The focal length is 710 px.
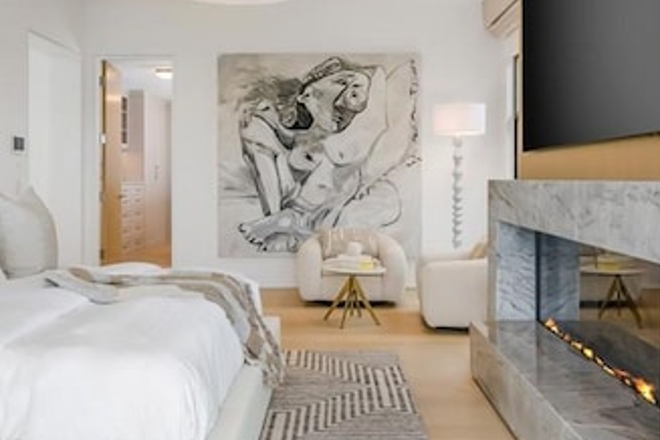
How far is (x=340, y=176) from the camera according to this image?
6.56 metres

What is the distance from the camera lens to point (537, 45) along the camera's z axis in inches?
131

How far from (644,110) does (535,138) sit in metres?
1.17

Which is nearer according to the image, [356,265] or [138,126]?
[356,265]

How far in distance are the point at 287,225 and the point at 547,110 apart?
147 inches

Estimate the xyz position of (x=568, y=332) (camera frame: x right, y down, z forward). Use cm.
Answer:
(110, 51, 334)

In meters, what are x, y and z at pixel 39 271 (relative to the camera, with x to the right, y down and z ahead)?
(-1.47, 0.25, 3.59)

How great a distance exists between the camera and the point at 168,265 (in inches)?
333

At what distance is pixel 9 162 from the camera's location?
5.01 m

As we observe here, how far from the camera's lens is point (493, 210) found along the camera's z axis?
3.67 meters

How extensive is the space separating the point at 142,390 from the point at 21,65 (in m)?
4.04

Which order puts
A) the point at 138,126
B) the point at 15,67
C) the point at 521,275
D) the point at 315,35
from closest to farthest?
the point at 521,275
the point at 15,67
the point at 315,35
the point at 138,126

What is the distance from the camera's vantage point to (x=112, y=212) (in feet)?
23.3

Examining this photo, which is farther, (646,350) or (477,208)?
(477,208)

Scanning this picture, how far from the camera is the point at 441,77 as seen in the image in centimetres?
658

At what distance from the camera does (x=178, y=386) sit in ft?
6.42

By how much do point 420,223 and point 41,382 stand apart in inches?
197

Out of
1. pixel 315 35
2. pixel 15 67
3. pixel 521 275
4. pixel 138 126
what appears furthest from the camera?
pixel 138 126

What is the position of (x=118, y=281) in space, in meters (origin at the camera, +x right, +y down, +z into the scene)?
(-0.95, 0.27, 3.17)

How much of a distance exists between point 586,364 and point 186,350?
1.66m

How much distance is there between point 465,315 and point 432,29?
9.68 ft

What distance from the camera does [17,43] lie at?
202 inches

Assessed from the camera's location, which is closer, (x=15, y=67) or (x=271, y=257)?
(x=15, y=67)
